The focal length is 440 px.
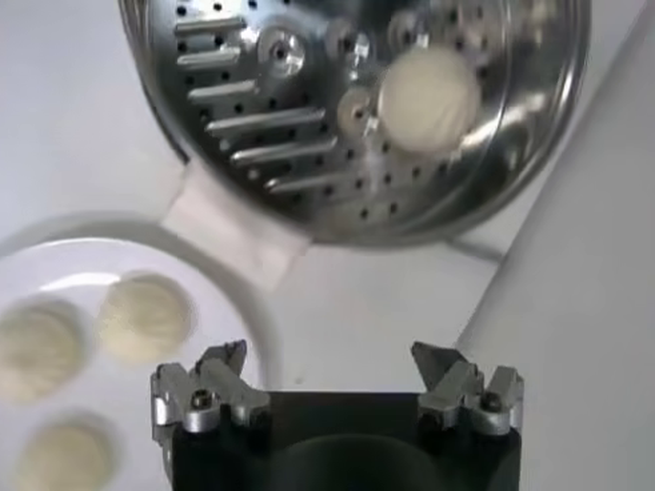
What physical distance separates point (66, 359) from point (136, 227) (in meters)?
0.136

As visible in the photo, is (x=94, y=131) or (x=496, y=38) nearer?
(x=496, y=38)

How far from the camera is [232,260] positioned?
0.266 meters

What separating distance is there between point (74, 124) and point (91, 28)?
92mm

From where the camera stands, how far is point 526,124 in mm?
326

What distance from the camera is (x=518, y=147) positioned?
323mm

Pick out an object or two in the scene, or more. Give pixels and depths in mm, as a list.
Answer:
- plate [79, 367]: 406 mm
- steamer [403, 195]: 344 mm

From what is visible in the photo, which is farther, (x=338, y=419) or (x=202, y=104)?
(x=202, y=104)

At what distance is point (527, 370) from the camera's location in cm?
54.3

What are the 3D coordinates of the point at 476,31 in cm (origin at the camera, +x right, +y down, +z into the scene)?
(11.7, -16.7, 35.1)

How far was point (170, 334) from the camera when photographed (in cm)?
42.6

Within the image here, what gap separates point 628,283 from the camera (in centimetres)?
56.4

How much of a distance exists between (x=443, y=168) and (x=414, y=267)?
18.2 centimetres

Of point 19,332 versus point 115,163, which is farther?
point 115,163

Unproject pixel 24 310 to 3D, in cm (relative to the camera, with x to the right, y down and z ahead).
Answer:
(-27.2, 5.8, 38.3)

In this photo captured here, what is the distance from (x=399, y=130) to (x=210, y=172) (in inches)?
5.59

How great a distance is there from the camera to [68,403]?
16.00 inches

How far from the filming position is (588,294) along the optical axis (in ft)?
1.834
